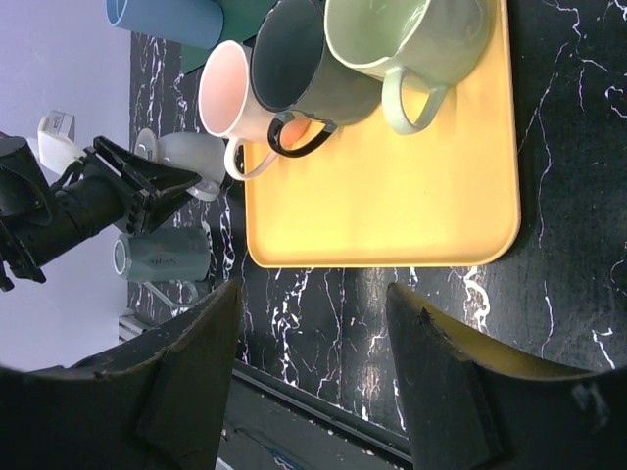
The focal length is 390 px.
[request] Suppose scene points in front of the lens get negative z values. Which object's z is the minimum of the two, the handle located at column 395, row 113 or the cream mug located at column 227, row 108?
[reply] the cream mug
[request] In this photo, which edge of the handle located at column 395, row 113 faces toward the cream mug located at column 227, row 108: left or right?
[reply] left
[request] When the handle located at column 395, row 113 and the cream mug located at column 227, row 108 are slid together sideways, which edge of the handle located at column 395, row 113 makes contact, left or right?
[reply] left
